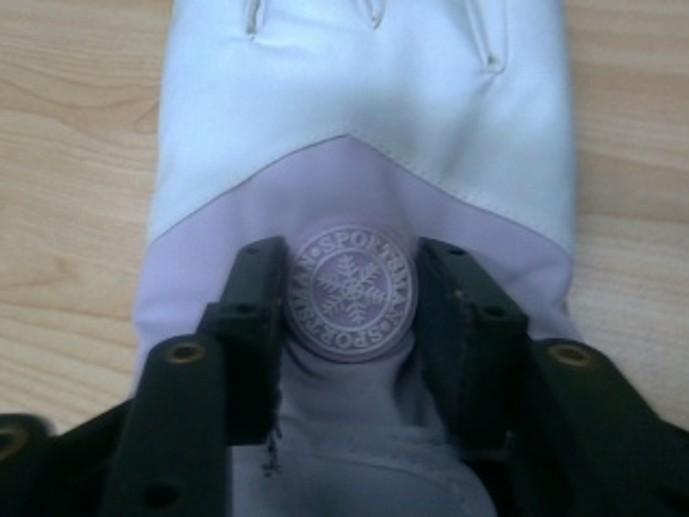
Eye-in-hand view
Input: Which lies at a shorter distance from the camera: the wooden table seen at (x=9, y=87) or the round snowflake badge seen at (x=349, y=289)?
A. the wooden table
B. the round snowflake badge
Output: B. the round snowflake badge
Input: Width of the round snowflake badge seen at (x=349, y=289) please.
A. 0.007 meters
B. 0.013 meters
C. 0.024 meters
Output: C. 0.024 meters
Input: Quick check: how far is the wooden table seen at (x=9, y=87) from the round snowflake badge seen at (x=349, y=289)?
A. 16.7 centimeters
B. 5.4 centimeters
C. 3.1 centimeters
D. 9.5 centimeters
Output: A. 16.7 centimeters
